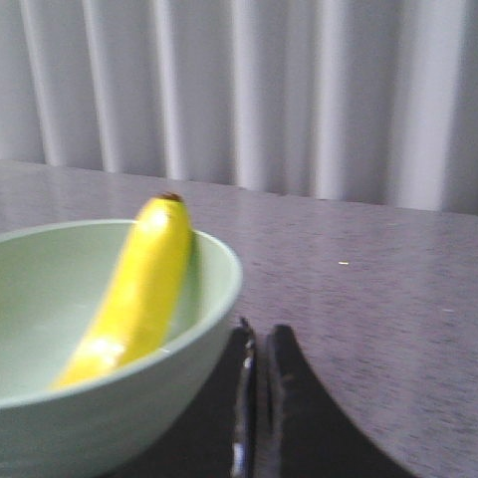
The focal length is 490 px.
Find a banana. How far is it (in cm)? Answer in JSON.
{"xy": [129, 324], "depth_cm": 27.7}
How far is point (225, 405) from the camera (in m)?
0.080
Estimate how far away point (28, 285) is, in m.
0.331
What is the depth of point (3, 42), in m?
0.830
